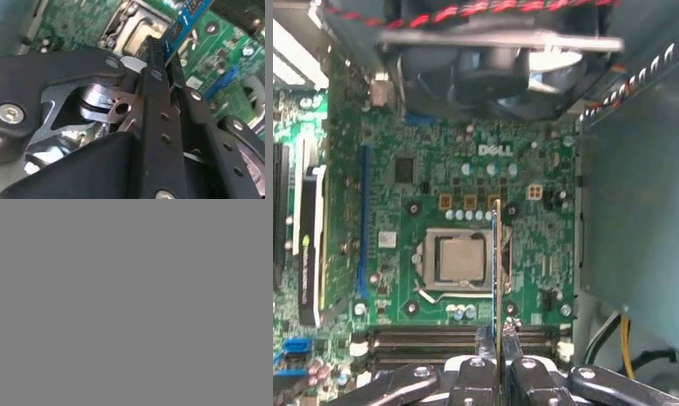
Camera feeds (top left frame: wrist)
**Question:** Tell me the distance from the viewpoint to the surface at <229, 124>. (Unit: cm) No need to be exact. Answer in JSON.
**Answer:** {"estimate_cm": 12}

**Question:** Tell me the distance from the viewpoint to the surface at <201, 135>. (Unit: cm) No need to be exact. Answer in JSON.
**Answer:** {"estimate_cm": 10}

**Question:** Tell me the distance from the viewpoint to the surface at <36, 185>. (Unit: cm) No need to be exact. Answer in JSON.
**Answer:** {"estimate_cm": 7}

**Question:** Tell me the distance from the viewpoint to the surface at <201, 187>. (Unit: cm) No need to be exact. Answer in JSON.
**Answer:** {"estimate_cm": 9}

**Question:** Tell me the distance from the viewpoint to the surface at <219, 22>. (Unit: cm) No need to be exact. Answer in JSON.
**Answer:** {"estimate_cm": 24}

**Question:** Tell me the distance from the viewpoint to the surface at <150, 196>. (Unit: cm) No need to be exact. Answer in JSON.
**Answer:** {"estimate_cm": 7}

